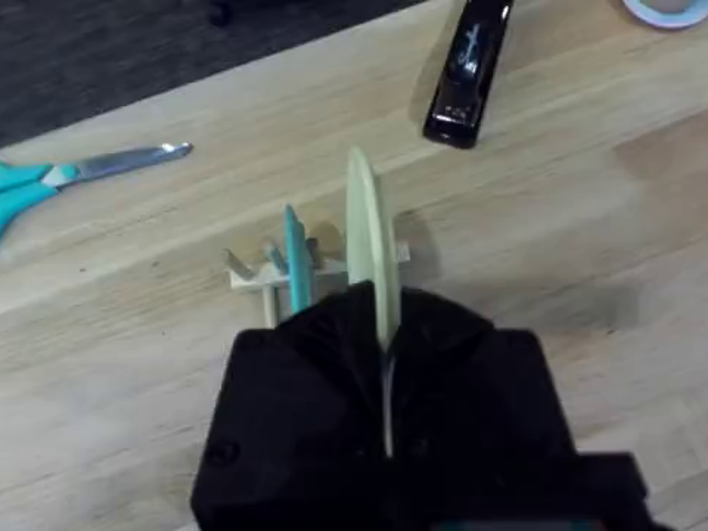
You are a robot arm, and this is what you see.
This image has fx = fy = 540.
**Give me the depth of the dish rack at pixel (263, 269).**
38.4 centimeters.

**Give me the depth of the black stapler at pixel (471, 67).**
36.2 centimeters.

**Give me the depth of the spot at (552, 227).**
38.9 centimeters.

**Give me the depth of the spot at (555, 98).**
41.7 centimeters.

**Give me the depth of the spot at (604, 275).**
37.7 centimeters.

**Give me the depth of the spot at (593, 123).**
40.9 centimeters.

